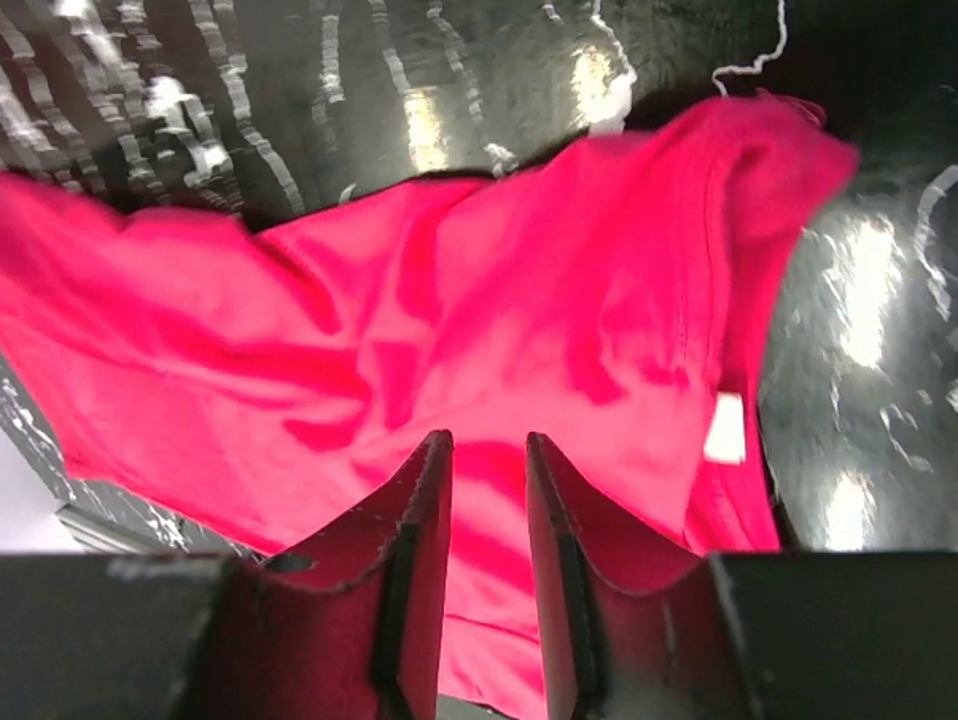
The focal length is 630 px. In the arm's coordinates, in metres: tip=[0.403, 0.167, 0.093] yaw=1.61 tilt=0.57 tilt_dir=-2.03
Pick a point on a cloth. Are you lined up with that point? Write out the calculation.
Cloth: at (249, 379)
Where the gripper would land: (583, 326)
Gap right in the image ≈ -0.171 m
Gap up in the image ≈ -0.081 m
Image right, in the arm's axes = (cos(yaw), sin(yaw)) = (cos(1.61), sin(1.61)) = (-0.039, 0.999)
Image up, in the arm's axes = (-sin(yaw), cos(yaw)) = (-0.999, -0.039)
Move = gap right × image right + gap up × image up = -0.171 × (-0.039, 0.999) + (-0.081) × (-0.999, -0.039) = (0.088, -0.168) m
Target = tip + move = (0.403, 0.167) + (0.088, -0.168) = (0.491, -0.001) m
Length of the move = √(0.088² + (-0.168)²) = 0.190 m
Lined up (within 0.02 m)? 0.190 ≥ 0.02, so no
